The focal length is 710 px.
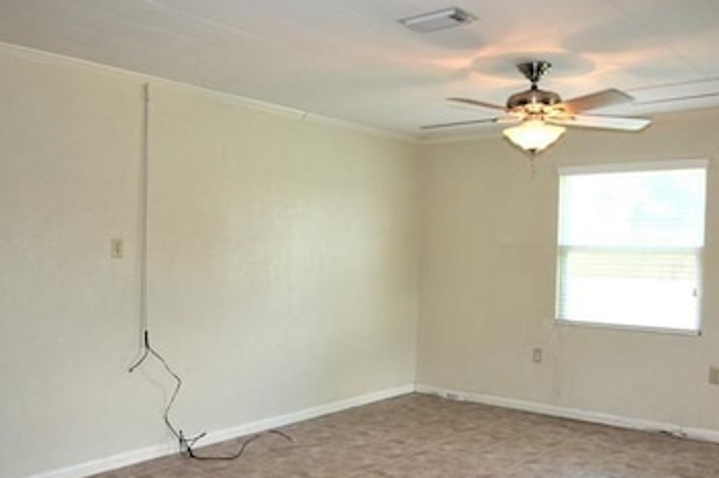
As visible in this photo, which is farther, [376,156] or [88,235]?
[376,156]

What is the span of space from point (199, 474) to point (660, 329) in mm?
3572

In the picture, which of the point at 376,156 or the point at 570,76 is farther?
the point at 376,156

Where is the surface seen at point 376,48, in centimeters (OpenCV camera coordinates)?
(9, -97, 368)

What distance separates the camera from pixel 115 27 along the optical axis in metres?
3.47

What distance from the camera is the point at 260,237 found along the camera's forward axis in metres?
5.24

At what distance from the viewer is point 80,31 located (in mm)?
3549

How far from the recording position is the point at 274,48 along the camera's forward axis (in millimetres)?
3734

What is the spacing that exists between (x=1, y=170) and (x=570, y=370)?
4.42m

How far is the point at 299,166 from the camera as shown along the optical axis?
5.57 meters

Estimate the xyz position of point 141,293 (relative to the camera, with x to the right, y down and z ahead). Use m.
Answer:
(-1.37, 0.35, 4.45)

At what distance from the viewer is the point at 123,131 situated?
14.3 ft

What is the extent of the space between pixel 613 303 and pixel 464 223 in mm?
1522

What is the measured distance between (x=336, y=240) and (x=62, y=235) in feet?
7.85

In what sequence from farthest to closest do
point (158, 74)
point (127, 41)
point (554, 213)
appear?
point (554, 213), point (158, 74), point (127, 41)

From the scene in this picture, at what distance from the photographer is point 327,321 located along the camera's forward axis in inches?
230

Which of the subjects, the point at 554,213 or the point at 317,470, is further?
the point at 554,213

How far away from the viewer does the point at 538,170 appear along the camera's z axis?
606cm

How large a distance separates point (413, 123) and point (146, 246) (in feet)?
8.32

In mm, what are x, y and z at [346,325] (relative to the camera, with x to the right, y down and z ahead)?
(-115, 751, 6029)

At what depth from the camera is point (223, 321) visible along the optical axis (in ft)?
16.3

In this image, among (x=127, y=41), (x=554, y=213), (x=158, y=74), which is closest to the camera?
(x=127, y=41)

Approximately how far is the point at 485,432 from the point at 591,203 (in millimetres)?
2055
